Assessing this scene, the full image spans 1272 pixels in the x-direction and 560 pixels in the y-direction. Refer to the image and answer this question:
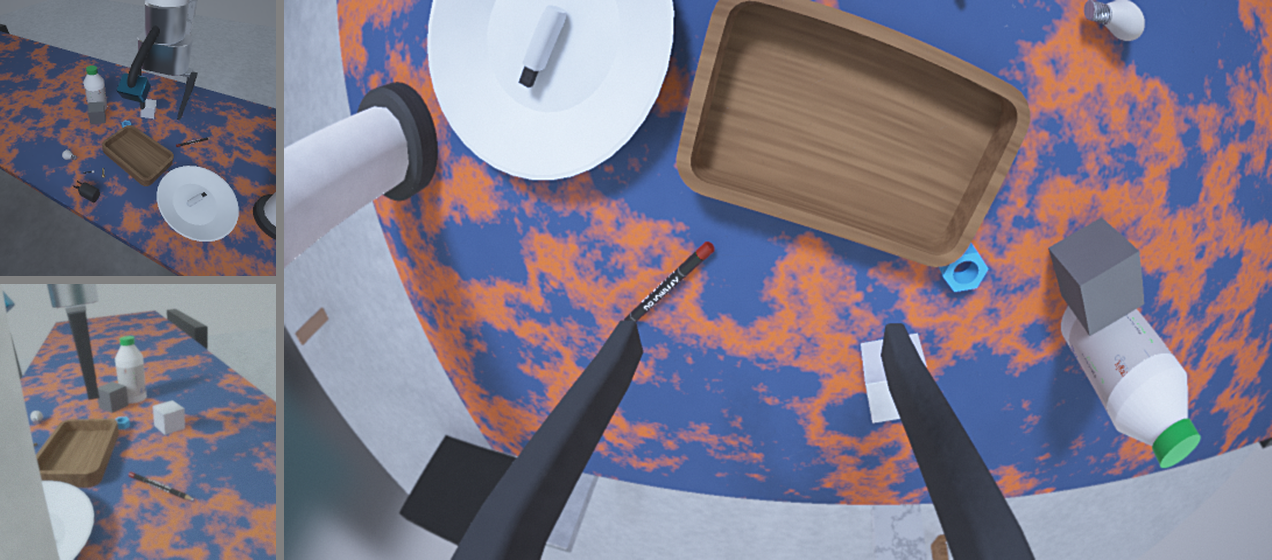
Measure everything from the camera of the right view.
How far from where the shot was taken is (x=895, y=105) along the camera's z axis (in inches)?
8.12

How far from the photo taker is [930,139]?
21.4 cm

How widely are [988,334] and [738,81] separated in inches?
9.27

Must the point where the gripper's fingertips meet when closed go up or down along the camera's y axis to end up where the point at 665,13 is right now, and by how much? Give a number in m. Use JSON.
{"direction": "up", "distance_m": 0.143}

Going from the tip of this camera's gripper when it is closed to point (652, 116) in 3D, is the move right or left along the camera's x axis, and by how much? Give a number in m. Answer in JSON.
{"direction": "left", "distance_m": 0.063}

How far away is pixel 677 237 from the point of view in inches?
10.28

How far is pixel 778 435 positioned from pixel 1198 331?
0.42m

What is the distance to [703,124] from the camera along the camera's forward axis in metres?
0.21

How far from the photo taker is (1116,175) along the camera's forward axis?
21.2cm

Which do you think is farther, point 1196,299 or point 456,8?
point 1196,299

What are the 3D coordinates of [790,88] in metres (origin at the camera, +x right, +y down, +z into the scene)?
(0.006, -0.098, 0.206)

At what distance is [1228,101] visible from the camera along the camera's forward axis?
166 millimetres

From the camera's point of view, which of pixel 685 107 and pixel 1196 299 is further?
pixel 1196 299

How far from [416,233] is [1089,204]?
1.654ft

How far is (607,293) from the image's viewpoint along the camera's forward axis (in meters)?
0.29

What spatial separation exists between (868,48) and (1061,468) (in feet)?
1.53

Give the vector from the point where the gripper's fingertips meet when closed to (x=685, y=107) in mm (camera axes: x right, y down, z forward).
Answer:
(-44, -113, 81)

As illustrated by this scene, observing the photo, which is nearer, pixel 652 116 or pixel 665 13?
pixel 665 13

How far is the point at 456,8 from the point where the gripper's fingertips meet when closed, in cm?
25.7

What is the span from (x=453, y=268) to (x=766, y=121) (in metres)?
0.28

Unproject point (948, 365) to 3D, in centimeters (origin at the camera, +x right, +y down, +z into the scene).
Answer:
(12.8, 6.3, 30.3)

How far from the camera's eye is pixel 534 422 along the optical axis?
39.0 cm

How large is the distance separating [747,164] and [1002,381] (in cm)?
25.6

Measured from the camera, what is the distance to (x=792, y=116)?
0.21 meters

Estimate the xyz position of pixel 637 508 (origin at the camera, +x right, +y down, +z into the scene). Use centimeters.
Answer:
(-89.6, 145.3, 240.2)
